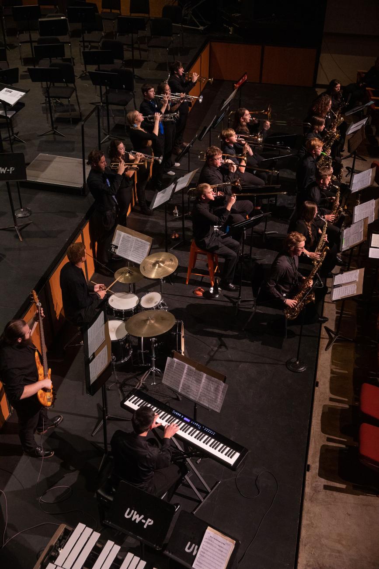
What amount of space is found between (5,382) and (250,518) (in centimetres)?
247

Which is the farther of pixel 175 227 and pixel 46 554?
pixel 175 227

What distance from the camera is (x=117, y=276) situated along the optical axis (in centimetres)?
613

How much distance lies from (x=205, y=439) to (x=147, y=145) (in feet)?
17.0

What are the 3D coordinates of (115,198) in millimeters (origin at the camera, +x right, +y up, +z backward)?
(-1006, 1157, -7324)

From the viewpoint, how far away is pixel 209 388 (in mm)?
4492

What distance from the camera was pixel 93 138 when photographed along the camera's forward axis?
9203 millimetres

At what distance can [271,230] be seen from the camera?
8.47 meters

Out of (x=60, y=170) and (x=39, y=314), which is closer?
(x=39, y=314)

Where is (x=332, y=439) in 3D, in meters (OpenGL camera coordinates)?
(1.49, -1.61, -5.61)

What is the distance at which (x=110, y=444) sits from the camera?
5207 mm

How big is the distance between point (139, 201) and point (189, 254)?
4.75 feet

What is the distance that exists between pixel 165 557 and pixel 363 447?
6.65 feet

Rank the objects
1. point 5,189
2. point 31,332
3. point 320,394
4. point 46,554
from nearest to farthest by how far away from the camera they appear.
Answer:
point 46,554, point 31,332, point 320,394, point 5,189

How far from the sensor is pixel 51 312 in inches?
251

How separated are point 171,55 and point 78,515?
1068 centimetres

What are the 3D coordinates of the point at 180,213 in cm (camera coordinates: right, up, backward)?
(-14, 115, -879)

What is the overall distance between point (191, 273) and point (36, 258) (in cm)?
215

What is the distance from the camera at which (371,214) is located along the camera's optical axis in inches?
276

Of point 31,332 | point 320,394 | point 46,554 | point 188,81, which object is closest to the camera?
point 46,554

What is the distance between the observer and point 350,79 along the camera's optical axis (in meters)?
13.6

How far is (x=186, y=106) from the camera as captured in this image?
33.3 ft

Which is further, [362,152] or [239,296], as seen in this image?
[362,152]
